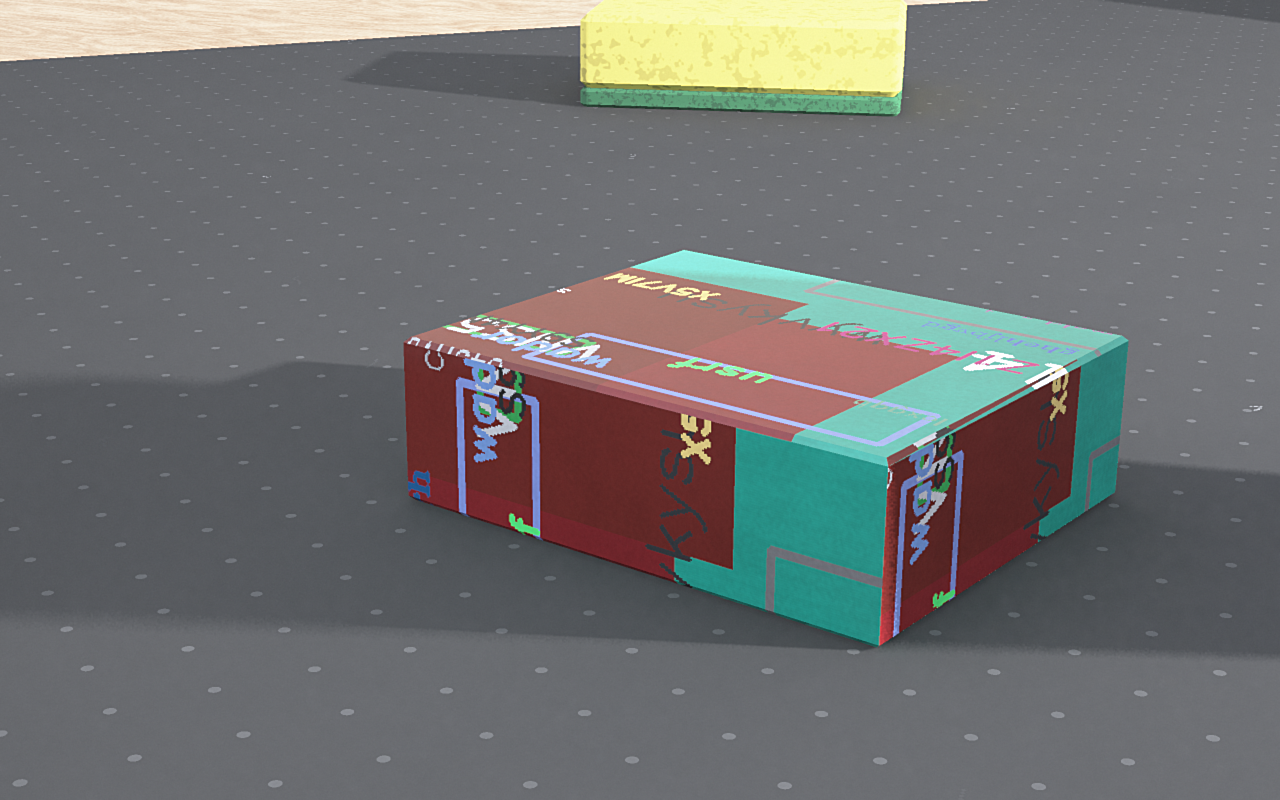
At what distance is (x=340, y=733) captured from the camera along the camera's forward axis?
0.230m

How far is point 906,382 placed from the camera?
0.896 feet

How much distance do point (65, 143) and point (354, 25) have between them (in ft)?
11.892

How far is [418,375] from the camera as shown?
0.959 feet

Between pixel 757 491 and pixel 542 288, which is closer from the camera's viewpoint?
pixel 757 491

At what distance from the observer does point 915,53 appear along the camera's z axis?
2.422 ft

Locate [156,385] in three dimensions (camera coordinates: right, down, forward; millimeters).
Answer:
(-87, -3, 353)

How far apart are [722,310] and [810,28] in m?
0.319

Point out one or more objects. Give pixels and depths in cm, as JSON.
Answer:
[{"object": "box", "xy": [769, 434], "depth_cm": 25.4}]

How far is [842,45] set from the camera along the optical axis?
0.607m

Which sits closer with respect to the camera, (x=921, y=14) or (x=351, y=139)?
(x=351, y=139)

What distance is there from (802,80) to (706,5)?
5.0 centimetres

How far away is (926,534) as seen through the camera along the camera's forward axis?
25.6cm

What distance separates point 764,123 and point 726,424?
35.5 cm

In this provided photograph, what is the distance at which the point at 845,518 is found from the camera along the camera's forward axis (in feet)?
0.819

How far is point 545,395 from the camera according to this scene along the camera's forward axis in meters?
0.277

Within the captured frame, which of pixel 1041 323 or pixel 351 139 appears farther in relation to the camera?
pixel 351 139

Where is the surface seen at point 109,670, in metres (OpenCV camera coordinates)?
(-0.066, 0.034, 0.245)
